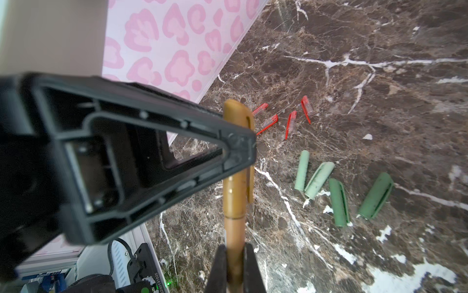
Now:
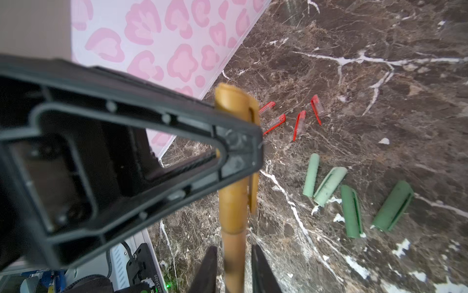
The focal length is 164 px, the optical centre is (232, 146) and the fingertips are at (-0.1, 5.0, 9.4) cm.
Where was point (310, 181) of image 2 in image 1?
[301, 176]
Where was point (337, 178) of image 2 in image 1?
[325, 172]
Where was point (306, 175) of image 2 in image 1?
[297, 171]
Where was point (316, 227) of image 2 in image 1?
[307, 219]
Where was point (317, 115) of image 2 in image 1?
[307, 115]
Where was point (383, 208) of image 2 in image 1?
[367, 198]
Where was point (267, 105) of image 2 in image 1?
[260, 107]
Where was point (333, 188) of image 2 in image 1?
[322, 182]
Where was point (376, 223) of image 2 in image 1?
[361, 212]
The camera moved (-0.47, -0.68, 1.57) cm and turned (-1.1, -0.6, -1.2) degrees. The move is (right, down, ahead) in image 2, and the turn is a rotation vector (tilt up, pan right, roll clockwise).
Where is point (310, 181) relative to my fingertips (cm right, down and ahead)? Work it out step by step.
Same point in image 1: (301, 176)
Lens distortion: small
Corrected for the turn = (301, 176) rotated by (1.1, 0.6, 1.2) degrees = (302, 174)
Shift in x = 302 − 310 = -8 px, too small to triangulate
Depth ≈ 23.2 cm
Right of the camera ≈ 11.0 cm
Down from the camera ≈ 4.6 cm
Offset = (right, down, depth) − fingertips = (11.0, 4.6, 23.2) − (-0.1, 5.0, 9.4) = (11.1, -0.4, 13.8) cm
Would closing now pinch that exact spot? no
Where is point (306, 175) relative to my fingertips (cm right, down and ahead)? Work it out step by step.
Same point in image 1: (297, 171)
Lens distortion: small
Corrected for the turn = (297, 171) rotated by (1.1, 0.6, 1.2) degrees = (298, 169)
Shift in x = 298 − 306 = -8 px, too small to triangulate
Depth ≈ 24.0 cm
Right of the camera ≈ 10.8 cm
Down from the camera ≈ 4.0 cm
Offset = (right, down, depth) − fingertips = (10.8, 4.0, 24.0) − (-0.1, 5.0, 9.4) = (10.9, -1.0, 14.6) cm
Would closing now pinch that exact spot? no
